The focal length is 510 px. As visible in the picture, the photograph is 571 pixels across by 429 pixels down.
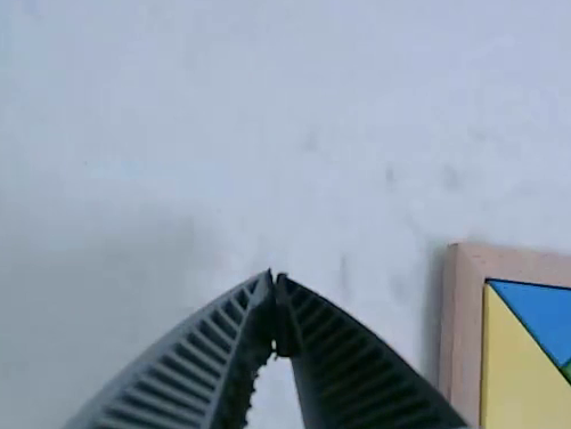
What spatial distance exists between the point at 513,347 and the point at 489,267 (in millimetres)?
25

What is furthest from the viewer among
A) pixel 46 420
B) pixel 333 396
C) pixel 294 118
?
pixel 294 118

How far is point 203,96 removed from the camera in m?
0.17

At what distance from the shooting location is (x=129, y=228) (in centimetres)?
16.1

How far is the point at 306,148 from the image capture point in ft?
0.56

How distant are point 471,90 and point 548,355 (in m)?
0.09

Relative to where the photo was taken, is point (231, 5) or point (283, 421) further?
point (231, 5)

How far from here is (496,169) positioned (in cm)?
17.6

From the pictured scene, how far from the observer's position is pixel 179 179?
165mm

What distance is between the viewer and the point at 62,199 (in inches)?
6.33

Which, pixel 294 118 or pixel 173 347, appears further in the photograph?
pixel 294 118

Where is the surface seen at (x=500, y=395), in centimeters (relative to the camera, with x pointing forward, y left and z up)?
(15.4, -6.5, -5.4)

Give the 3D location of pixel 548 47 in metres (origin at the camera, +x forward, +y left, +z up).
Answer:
(0.188, -0.098, 0.062)

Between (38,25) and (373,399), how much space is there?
15.8cm

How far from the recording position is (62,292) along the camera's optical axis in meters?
0.15

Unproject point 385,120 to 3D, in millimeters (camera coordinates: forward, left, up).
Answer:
(176, -35, 33)

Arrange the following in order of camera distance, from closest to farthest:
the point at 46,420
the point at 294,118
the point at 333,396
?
1. the point at 333,396
2. the point at 46,420
3. the point at 294,118

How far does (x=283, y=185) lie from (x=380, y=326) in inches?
2.14

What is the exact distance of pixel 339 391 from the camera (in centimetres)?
9.1

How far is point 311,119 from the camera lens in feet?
0.57

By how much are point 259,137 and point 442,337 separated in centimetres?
8.6

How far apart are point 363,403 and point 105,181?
11.0 centimetres

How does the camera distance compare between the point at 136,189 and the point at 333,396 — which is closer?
the point at 333,396
